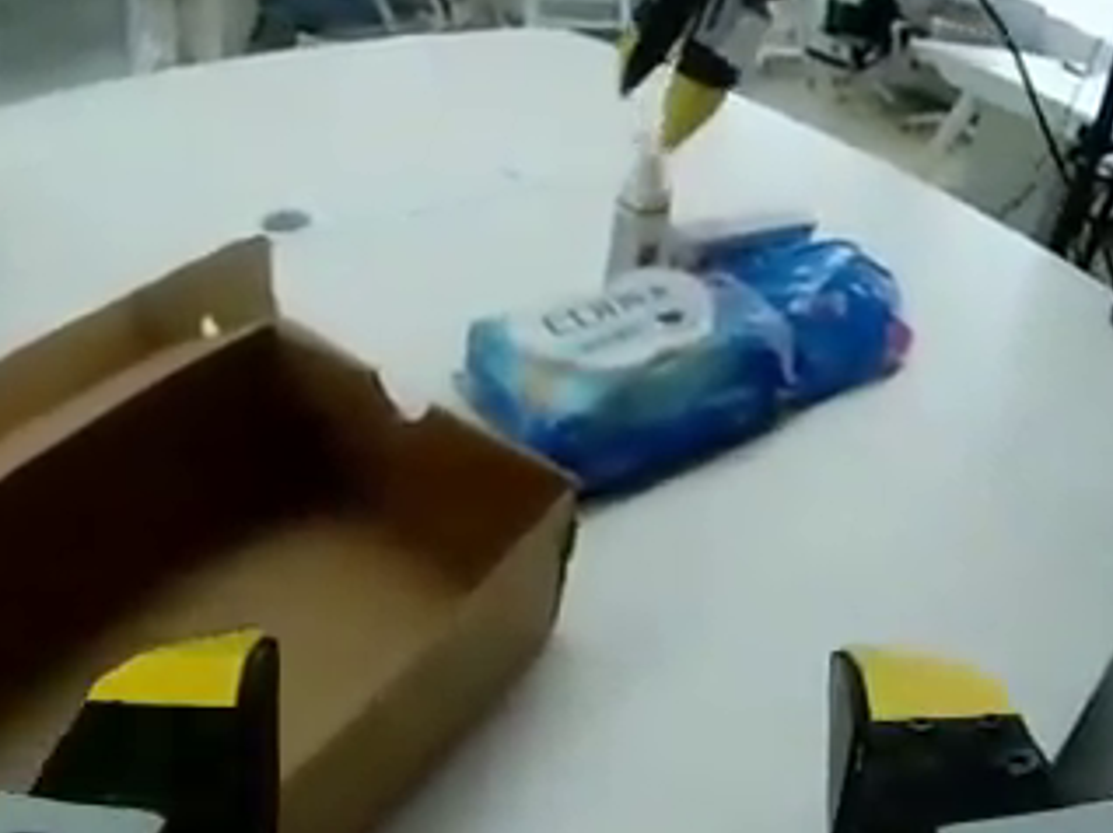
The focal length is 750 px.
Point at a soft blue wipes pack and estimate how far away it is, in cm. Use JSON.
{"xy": [631, 379], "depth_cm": 33.8}
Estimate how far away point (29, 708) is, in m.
0.215
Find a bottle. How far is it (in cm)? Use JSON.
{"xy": [638, 215], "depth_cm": 43.9}
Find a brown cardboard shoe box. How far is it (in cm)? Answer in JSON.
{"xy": [180, 467], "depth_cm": 27.9}
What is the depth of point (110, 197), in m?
0.585
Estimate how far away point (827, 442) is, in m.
0.400
